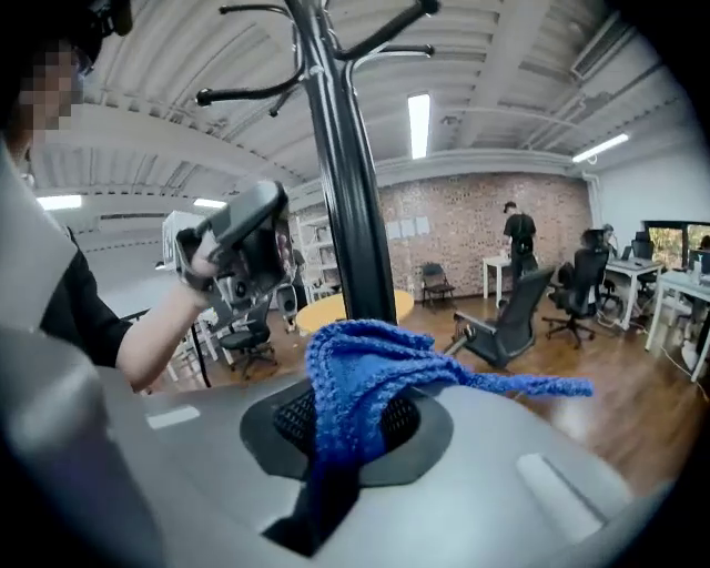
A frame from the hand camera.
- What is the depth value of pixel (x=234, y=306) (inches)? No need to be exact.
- 6 inches
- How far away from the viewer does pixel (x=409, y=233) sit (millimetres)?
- 2915 millimetres
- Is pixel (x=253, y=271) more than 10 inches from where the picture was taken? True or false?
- False
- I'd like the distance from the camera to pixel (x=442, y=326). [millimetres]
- 2068 millimetres
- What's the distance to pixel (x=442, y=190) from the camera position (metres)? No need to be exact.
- 2.59 metres
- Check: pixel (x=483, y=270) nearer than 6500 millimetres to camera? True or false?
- True
